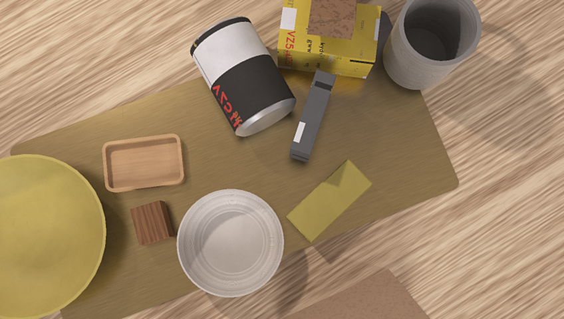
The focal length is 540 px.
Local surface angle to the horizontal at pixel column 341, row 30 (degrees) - 68 degrees
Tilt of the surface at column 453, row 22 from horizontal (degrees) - 89 degrees
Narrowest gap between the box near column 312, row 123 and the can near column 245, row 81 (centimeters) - 1.0 centimeters
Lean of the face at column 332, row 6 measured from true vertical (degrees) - 68 degrees
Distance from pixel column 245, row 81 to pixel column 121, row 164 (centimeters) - 17.6 centimeters
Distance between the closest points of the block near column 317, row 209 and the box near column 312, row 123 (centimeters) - 2.7 centimeters
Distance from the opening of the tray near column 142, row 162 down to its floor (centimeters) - 0.8 centimeters
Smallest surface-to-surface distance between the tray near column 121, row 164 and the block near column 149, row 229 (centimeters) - 1.7 centimeters
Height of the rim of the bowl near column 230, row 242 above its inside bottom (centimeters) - 2.9 centimeters
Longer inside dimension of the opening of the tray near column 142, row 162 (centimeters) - 7.9 centimeters
